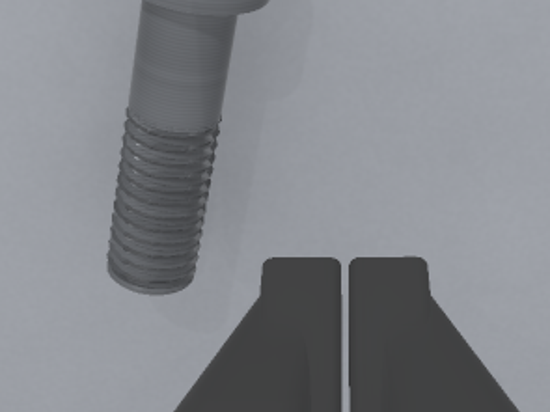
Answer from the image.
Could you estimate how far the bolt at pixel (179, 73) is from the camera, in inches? 5.4
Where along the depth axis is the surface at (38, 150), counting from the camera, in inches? 6.2
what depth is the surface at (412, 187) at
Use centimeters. 15.7
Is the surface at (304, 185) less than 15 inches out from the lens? yes
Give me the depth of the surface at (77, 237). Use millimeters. 162
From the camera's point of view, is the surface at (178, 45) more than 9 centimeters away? yes
